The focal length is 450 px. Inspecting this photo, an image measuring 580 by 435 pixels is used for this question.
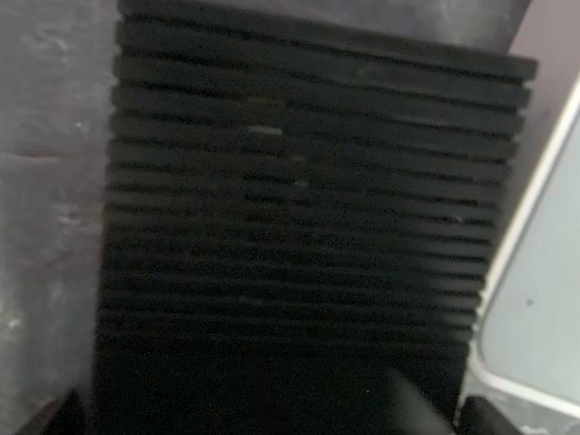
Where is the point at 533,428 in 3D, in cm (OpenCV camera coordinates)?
(6.4, 5.1, 13.0)

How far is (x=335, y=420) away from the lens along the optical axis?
82 millimetres

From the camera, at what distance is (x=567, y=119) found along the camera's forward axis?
0.083 metres

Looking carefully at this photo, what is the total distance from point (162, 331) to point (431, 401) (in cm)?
4.9

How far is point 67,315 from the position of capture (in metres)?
0.093

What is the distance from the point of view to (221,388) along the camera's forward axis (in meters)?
0.076

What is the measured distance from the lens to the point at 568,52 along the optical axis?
85 mm

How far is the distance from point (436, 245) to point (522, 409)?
0.075m

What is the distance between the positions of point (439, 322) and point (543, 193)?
0.099 ft

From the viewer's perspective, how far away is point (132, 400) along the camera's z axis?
7.3cm

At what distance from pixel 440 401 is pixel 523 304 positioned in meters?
0.024

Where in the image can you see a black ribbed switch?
[300,167]

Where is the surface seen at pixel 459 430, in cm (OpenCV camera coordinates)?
(3.5, 4.1, 10.2)

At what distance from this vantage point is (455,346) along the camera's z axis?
83 mm

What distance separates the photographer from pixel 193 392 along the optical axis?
7.5 centimetres
